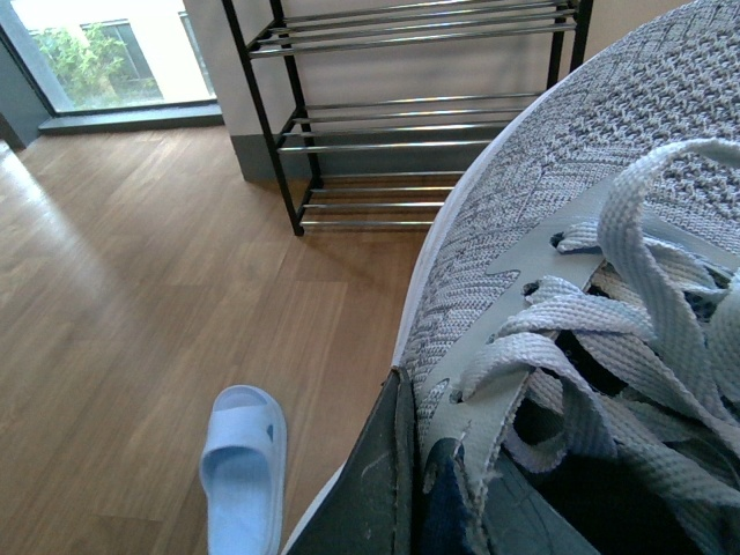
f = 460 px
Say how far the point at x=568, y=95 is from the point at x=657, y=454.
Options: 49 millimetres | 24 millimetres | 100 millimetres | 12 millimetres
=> 100 millimetres
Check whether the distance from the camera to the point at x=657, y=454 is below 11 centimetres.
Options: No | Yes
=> Yes
